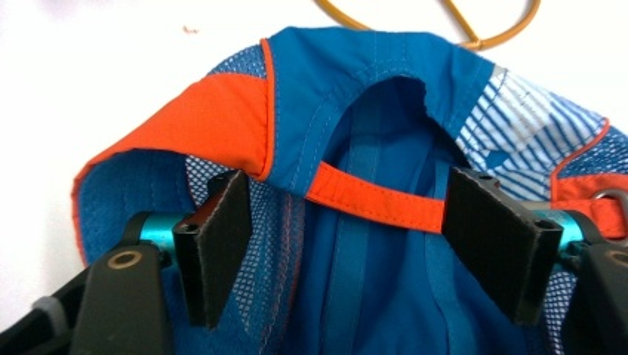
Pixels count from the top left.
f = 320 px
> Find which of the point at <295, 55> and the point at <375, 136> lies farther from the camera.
The point at <375, 136>, I'd say.
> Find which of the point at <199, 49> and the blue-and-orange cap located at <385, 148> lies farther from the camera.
The point at <199, 49>, I'd say.
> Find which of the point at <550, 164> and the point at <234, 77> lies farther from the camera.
The point at <550, 164>, I'd say.
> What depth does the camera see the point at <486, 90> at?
122 millimeters from the camera.
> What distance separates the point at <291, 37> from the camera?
103 millimeters from the camera.
